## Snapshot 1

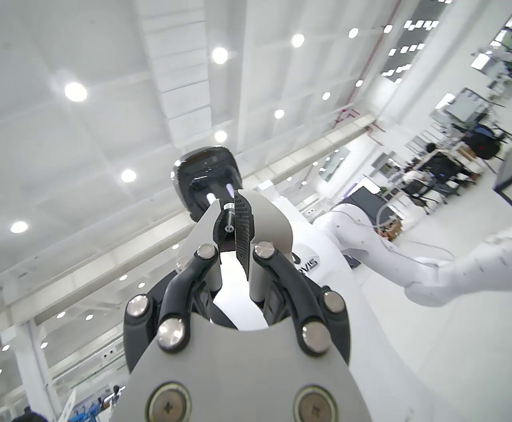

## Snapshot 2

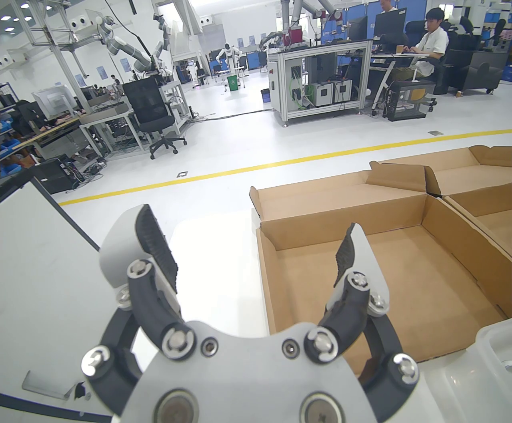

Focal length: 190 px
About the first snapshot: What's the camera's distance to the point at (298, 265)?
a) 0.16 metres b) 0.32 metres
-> b)
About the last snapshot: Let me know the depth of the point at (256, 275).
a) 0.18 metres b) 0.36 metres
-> b)
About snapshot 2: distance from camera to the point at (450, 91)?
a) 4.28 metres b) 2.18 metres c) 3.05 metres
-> c)
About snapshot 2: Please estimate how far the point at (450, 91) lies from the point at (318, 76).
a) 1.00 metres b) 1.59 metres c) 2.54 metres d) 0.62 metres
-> c)
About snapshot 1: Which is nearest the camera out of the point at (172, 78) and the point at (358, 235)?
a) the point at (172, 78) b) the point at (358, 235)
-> b)
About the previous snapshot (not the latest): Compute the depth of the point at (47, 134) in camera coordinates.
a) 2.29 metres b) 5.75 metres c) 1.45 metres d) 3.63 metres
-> a)
